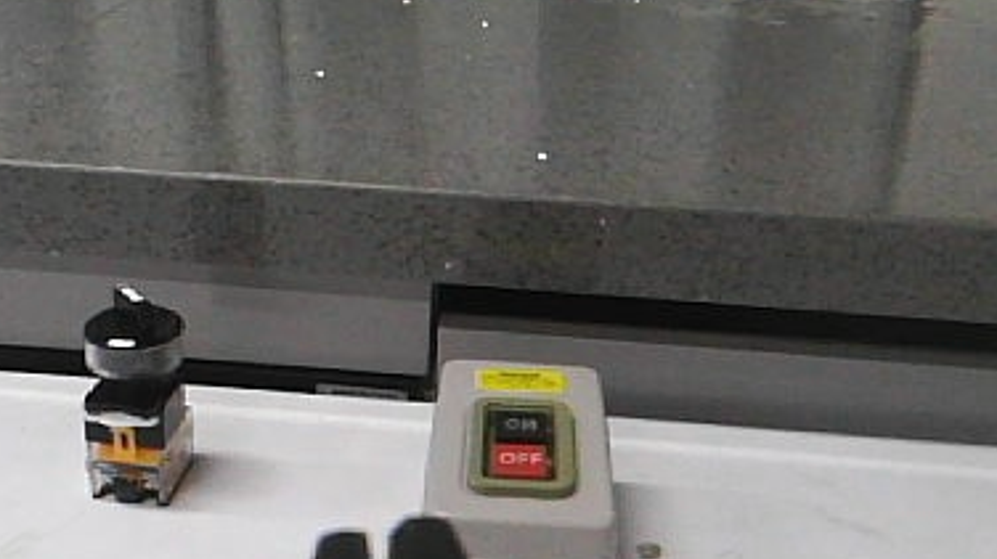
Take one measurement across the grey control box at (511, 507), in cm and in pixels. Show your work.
True span ~ 5.6 cm
Edge pixels: (425, 507), (619, 507)
Apparent span = 619 - 425 = 194 px
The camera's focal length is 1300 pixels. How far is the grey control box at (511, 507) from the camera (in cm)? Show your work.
Depth = focal length * true span / apparent span = 1300 * 5.6 / 194 = 37.5 cm
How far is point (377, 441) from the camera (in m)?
0.51
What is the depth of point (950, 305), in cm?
48.1
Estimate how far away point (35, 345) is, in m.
0.56
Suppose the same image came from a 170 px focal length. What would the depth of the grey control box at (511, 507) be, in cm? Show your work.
Depth = focal length * true span / apparent span = 170 * 5.6 / 194 = 4.9 cm
